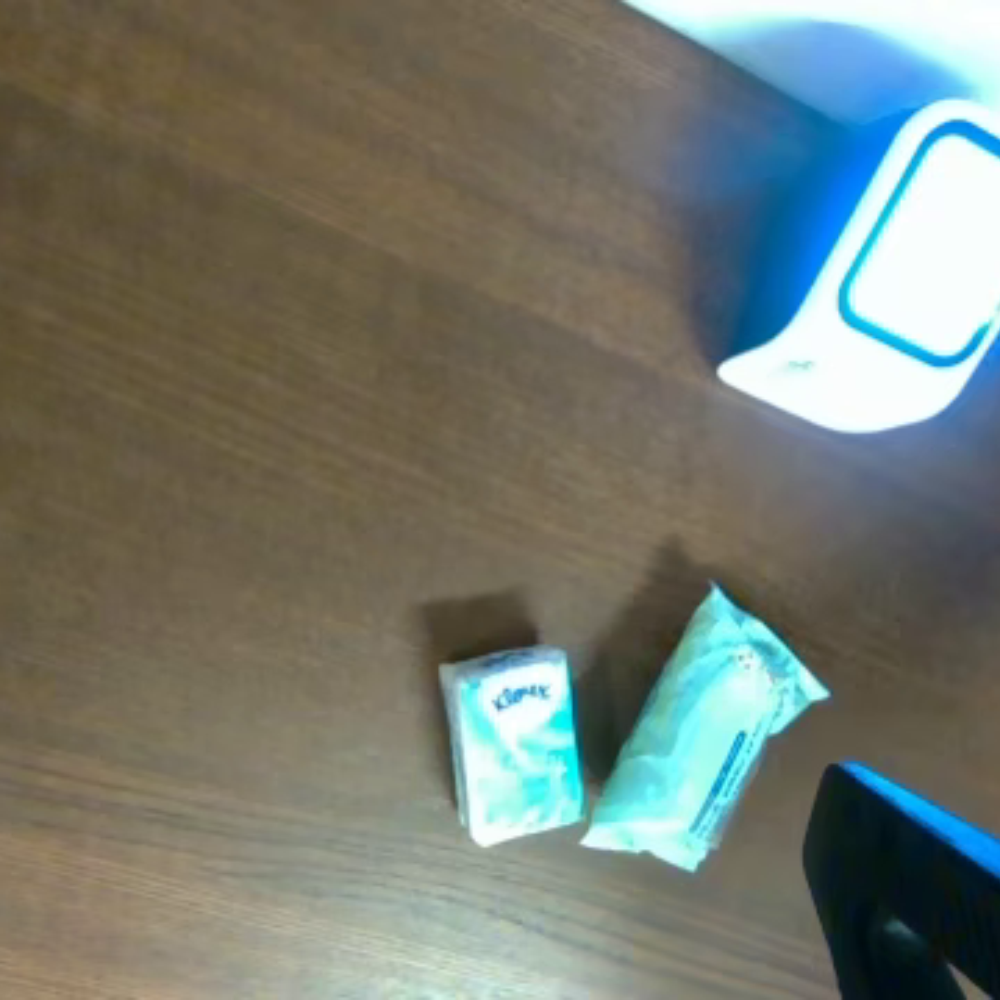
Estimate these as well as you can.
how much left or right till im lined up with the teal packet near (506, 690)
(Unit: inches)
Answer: Right: 2.3in
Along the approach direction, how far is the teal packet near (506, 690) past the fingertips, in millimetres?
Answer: 236mm
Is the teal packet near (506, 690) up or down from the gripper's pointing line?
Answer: Down
